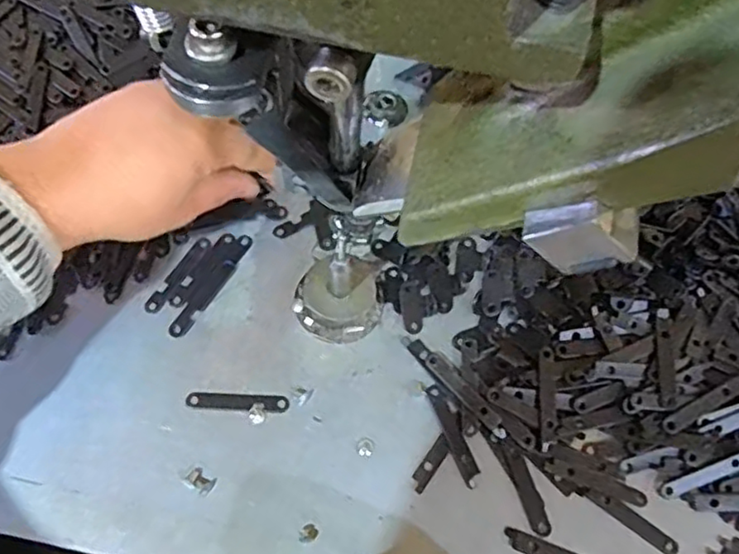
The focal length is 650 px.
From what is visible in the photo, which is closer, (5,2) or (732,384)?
(732,384)

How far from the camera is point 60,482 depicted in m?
0.318

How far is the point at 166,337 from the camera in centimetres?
34.9

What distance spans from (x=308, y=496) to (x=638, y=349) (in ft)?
0.623

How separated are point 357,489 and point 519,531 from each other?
0.082m

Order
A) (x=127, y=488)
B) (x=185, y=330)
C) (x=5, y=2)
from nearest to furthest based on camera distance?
(x=127, y=488)
(x=185, y=330)
(x=5, y=2)

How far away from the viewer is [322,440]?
33.3 centimetres

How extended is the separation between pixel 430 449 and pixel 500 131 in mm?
203

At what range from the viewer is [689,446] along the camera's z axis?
1.097 feet

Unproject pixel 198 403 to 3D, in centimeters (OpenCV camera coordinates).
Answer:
(-8.8, 6.5, 33.6)

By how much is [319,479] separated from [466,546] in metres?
0.079

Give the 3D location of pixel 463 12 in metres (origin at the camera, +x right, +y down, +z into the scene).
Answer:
(0.017, -0.049, 0.121)

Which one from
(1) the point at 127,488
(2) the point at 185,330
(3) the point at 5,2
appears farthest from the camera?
(3) the point at 5,2

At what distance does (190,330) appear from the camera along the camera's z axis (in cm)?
35.2

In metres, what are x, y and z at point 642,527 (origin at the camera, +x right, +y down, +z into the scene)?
(0.135, 0.124, 0.323)

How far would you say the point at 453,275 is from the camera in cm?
36.9

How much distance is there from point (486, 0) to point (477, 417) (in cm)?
25.3

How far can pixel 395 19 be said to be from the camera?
0.124m

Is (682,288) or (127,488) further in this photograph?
(682,288)

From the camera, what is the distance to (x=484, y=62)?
0.130 metres

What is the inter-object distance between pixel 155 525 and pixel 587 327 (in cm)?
24.3

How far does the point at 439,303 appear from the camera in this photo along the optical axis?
0.363 meters
